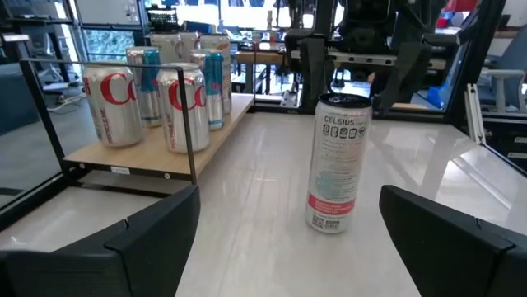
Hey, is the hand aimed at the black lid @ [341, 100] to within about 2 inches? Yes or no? No
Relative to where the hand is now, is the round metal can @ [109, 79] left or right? Left
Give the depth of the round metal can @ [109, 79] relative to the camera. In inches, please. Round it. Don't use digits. Fourteen inches
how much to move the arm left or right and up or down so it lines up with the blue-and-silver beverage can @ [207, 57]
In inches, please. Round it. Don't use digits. Four inches left and two inches up
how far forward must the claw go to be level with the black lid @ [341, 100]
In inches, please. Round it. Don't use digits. Seven inches
